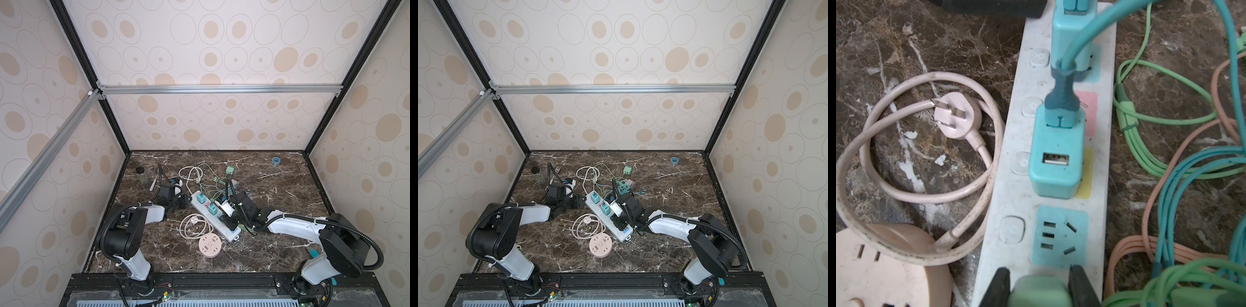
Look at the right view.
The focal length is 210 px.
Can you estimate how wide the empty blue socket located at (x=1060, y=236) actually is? 3.3 cm wide.
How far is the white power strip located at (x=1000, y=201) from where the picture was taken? Roughly 14.1 cm.
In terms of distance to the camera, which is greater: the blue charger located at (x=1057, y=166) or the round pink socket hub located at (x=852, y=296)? The round pink socket hub is farther.
